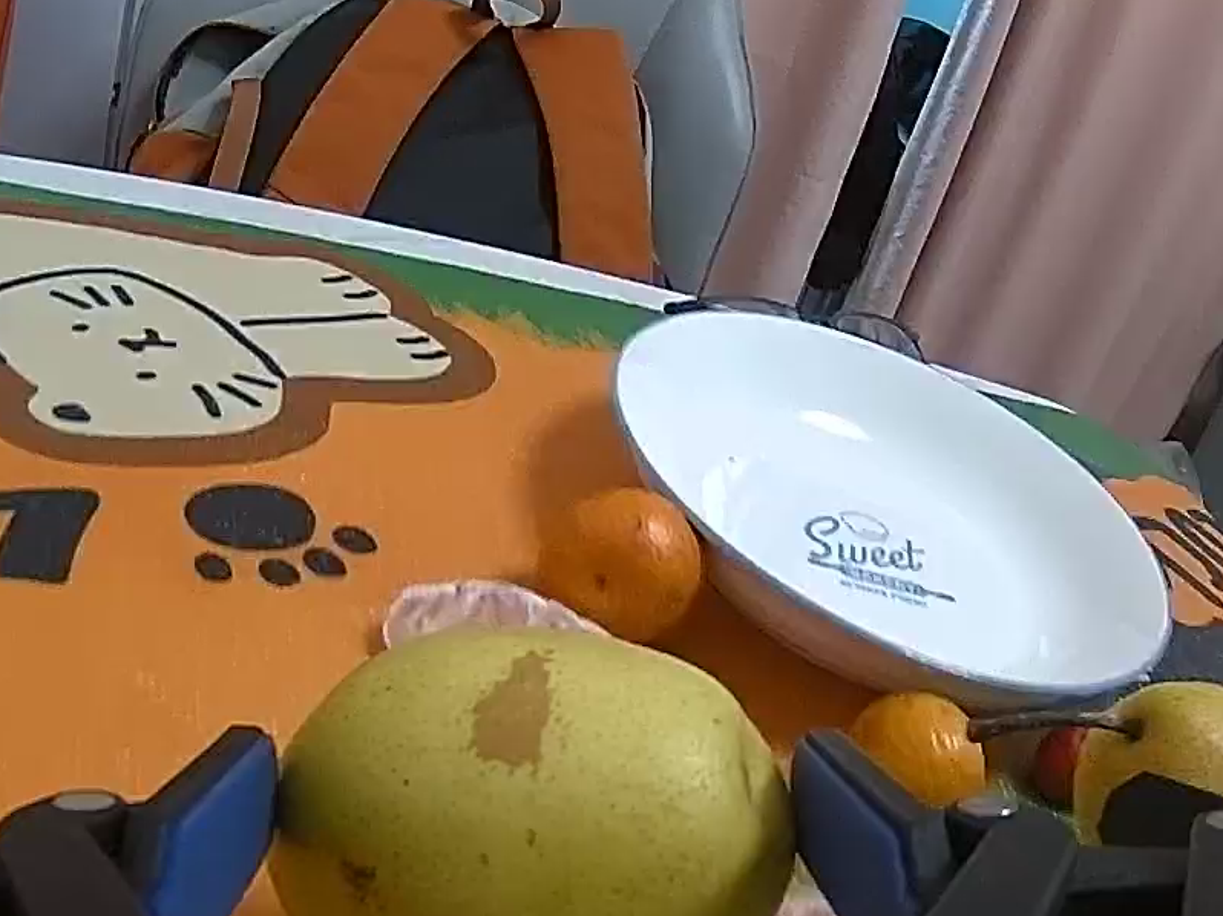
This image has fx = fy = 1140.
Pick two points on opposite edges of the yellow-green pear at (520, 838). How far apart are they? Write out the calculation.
Physical span ~ 6.3 cm
Endpoints: (276, 812), (792, 867)
Span in the image = sqrt((792 - 276)**2 + (867 - 812)**2) = 519 px
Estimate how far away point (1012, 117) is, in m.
1.564
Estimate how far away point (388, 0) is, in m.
0.771
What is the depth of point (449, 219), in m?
0.708
